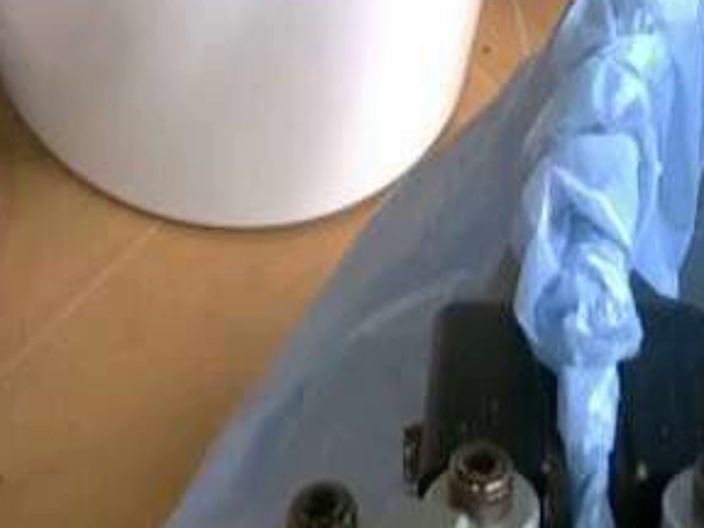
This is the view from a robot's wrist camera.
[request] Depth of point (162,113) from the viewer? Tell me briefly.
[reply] Roughly 18.7 inches.
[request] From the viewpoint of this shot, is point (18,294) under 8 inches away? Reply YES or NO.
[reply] NO
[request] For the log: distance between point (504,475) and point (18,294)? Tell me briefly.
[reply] Somewhere around 18.4 inches.
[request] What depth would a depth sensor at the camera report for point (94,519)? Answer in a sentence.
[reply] The depth is 17.7 inches.
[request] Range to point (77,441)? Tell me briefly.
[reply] 18.5 inches.
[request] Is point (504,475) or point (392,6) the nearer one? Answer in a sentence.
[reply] The nearer one is point (504,475).
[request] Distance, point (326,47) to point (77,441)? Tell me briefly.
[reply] Roughly 8.4 inches.
